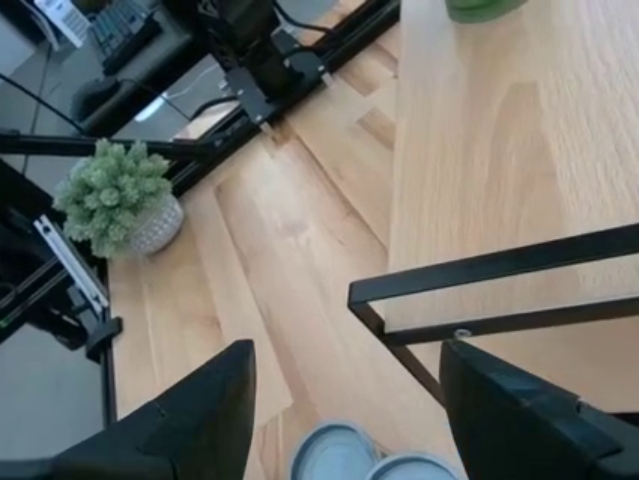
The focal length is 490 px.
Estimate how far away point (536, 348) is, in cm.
33.2
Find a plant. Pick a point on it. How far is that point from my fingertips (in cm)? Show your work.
Where the fingertips would meet: at (357, 358), depth ≈ 10.9 cm
Plant: at (118, 187), depth ≈ 57.6 cm
Ahead = object depth - fingertip depth = 57.6 - 10.9 = 46.7 cm
Right of the fingertips ≈ -23.7 cm
Down from the fingertips ≈ -12.2 cm
Distance = sqrt(ahead^2 + right^2 + down^2) = sqrt(46.7^2 + (-23.7)^2 + (-12.2)^2) = 53.8 cm
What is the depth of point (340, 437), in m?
0.313
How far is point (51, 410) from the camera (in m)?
2.002
